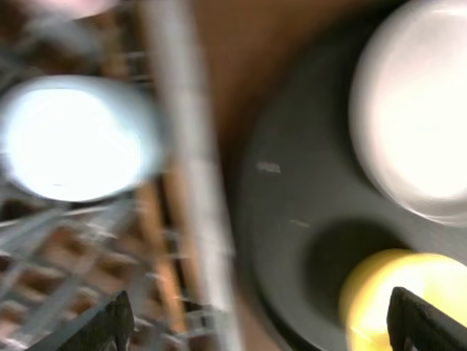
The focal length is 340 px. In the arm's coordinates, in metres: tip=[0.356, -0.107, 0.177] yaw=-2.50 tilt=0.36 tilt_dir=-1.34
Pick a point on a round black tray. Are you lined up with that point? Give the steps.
Round black tray: pixel (316, 219)
Spot straight below the gripper: (227, 199)
Error right in the image ~ 0.076 m
Error up in the image ~ -0.019 m
Image right, in the arm's axes = (cos(yaw), sin(yaw)) = (cos(-2.50), sin(-2.50)) = (-0.801, -0.598)
Image up, in the arm's axes = (-sin(yaw), cos(yaw)) = (0.598, -0.801)
Move = error right * image right + error up * image up = 0.076 * (-0.801, -0.598) + (-0.019) * (0.598, -0.801) = (-0.072, -0.030) m
Target = tip + move = (0.356, -0.107) + (-0.072, -0.030) = (0.284, -0.137) m
Distance to move = sqrt((-0.072)**2 + (-0.030)**2) = 0.078 m
Lined up (within 0.02 m)? 0.078 >= 0.02, so no
